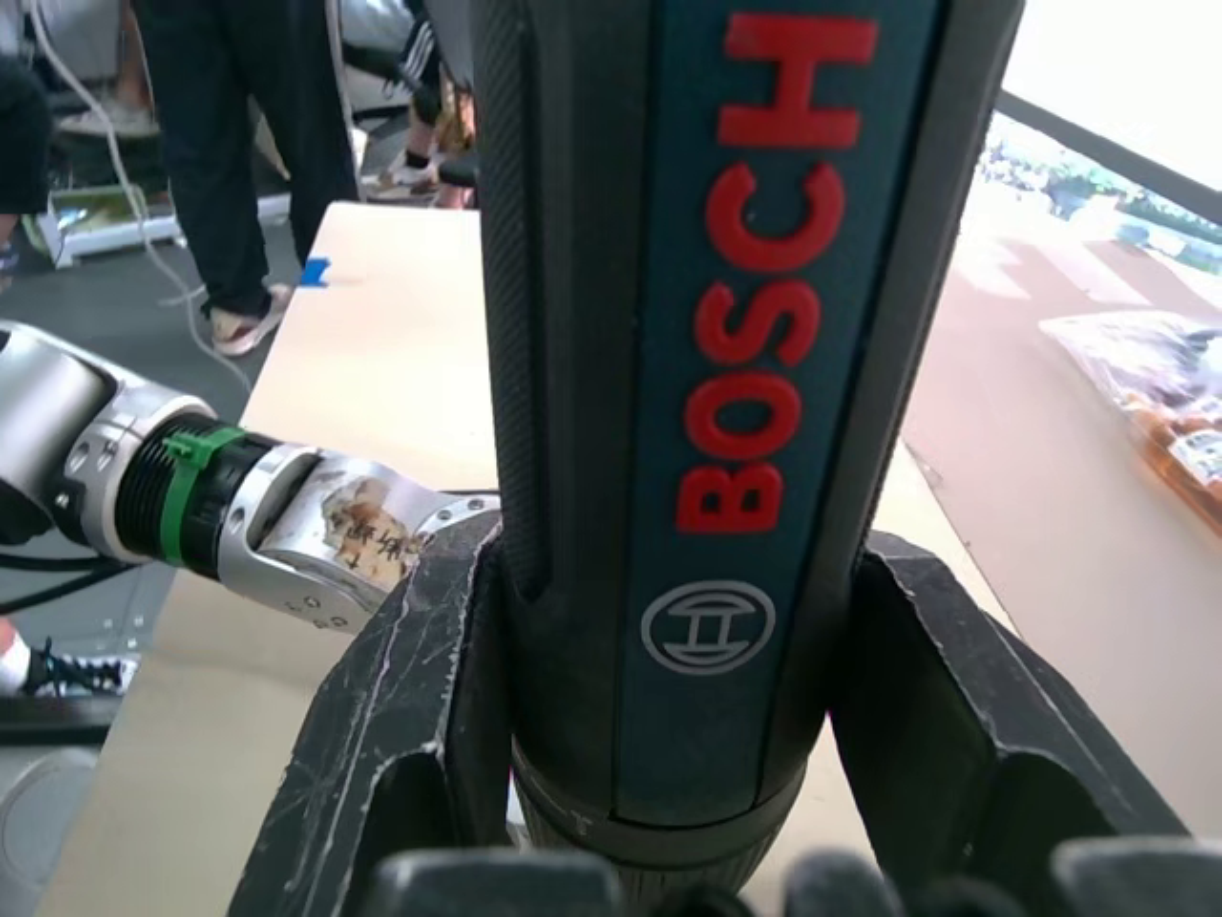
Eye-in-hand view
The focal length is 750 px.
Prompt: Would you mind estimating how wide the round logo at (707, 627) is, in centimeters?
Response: The round logo at (707, 627): about 1.2 cm.

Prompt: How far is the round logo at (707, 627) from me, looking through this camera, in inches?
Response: The depth is 2.6 in.

